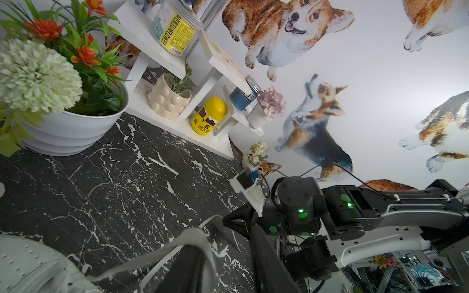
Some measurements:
### The gripper won't move. Which way, right or left in this image, does the white flower pot at pixel column 168, row 103 have to travel to get in line with it?
right

### Is the tool center point of the end effector to the right of the yellow container at pixel column 210, row 114?
yes

